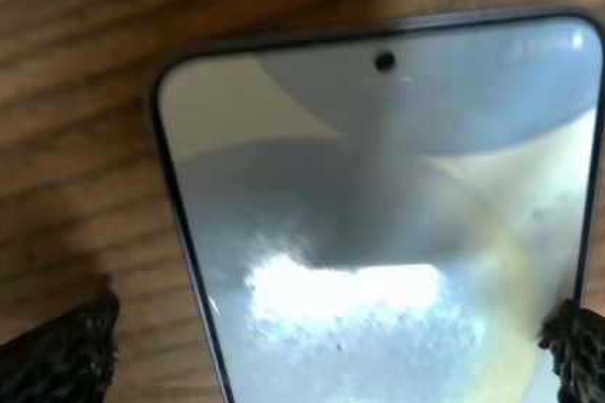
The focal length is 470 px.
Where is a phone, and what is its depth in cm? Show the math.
Position in the image: (381, 190)
Edge pixels: (176, 213), (591, 213)
Size in pixels = 591 - 176 = 415 px
Real size ≈ 7.6 cm
Depth = focal length · real size / size in pixels = 470 · 7.6 / 415 = 8.6 cm
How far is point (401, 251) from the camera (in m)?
0.087
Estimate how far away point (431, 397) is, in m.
0.103
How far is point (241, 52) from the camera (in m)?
0.072
